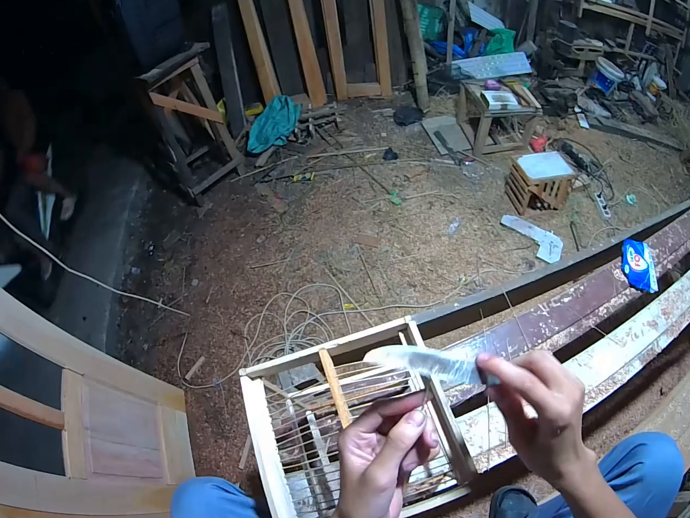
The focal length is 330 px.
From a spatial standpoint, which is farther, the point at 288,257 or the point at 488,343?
the point at 288,257

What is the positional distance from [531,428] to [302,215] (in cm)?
160.7

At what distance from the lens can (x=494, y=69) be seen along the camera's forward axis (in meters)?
2.052

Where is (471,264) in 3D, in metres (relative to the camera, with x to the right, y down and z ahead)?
(0.571, 0.023, 1.433)

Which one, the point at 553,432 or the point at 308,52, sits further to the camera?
the point at 308,52

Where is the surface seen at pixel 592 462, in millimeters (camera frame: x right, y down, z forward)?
(226, 191, 201)

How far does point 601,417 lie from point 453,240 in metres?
1.018

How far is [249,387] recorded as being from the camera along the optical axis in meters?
0.368

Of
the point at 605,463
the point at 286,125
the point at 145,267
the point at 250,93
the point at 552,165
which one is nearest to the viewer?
the point at 605,463

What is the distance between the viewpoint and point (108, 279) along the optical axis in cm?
160.1

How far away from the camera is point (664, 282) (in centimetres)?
111.7

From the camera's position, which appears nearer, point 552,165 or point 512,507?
point 512,507

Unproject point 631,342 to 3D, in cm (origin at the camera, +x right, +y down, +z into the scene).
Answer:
(73.0, 21.5, 59.8)

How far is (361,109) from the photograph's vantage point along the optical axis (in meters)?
2.174

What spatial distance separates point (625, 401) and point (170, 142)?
2.588m

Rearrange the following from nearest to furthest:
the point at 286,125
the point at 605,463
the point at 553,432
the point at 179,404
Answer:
the point at 553,432 → the point at 605,463 → the point at 179,404 → the point at 286,125

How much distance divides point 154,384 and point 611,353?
4.980ft

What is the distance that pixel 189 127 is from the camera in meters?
1.956

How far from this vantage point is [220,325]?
1.429 meters

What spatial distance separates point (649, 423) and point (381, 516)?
79.0 cm

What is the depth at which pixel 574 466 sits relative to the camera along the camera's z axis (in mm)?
197

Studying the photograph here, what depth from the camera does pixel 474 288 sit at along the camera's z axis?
135.2cm

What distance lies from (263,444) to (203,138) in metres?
2.330
